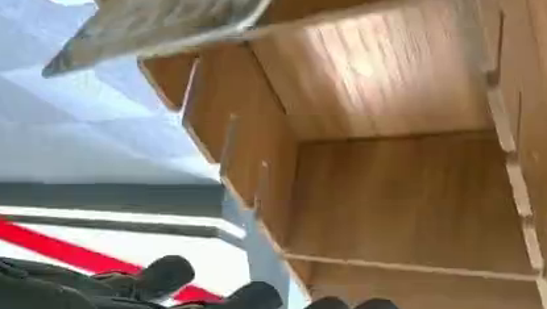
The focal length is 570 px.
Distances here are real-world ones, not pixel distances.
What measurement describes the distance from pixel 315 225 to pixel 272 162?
3.1cm

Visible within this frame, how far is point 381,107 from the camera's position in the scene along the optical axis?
22.0 cm

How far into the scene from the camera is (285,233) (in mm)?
236

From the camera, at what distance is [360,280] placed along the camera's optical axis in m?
0.238

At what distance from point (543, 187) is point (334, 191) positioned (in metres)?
0.080

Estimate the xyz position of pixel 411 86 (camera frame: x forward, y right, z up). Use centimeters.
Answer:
(20.7, 4.9, 2.5)

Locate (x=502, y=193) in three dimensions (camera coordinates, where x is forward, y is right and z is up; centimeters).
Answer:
(19.9, 7.9, -1.4)

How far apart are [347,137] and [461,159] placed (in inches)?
1.91

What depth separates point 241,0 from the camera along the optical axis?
0.095m

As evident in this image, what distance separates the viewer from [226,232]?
11.991ft

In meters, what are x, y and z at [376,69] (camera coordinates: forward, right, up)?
(0.207, 0.037, 0.031)

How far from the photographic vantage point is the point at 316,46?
0.688 feet

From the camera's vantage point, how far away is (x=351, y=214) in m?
0.225

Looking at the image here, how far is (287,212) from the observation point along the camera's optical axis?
23.8 cm

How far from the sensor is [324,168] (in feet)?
0.787
